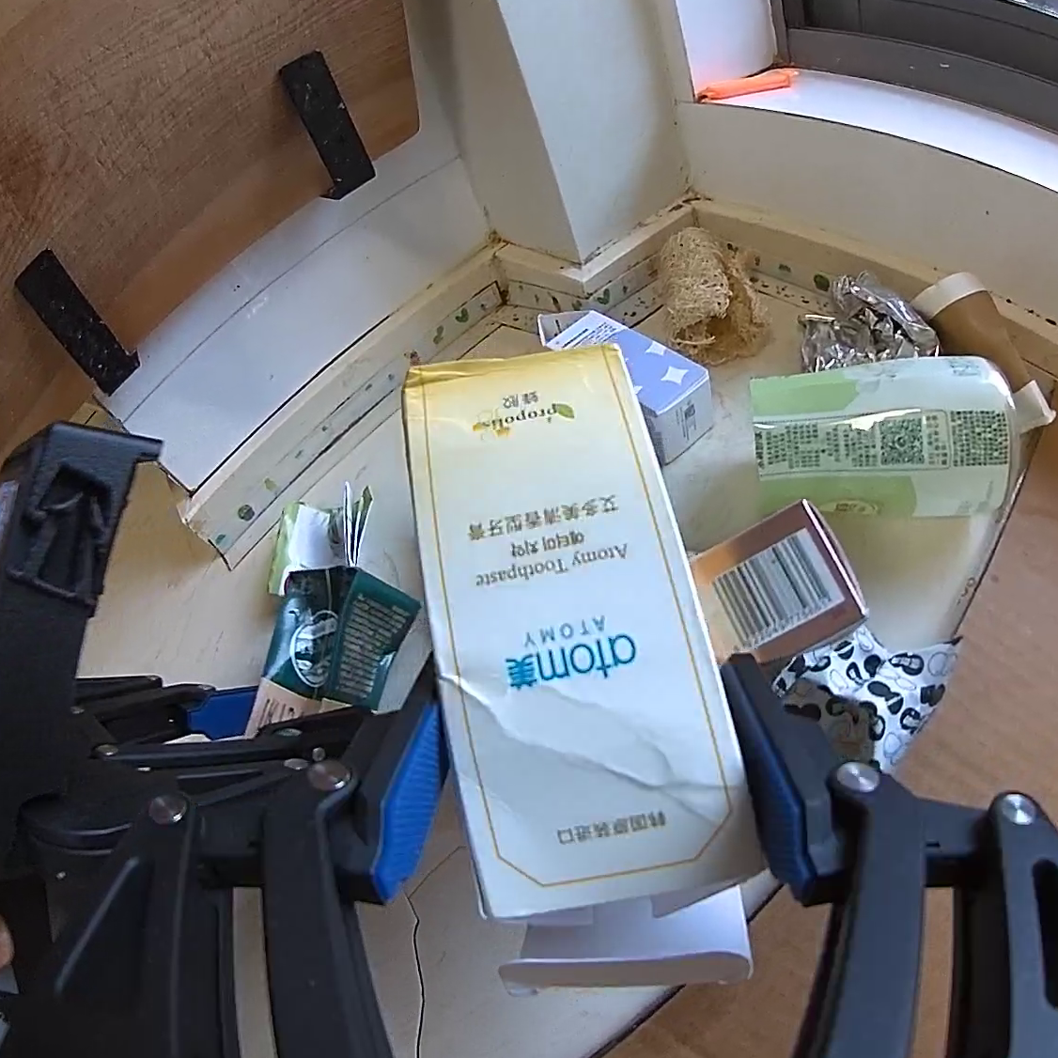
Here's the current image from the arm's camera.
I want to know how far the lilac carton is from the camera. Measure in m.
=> 0.250 meters
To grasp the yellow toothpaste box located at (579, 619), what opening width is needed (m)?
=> 0.049 meters
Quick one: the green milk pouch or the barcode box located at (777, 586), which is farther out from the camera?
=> the green milk pouch
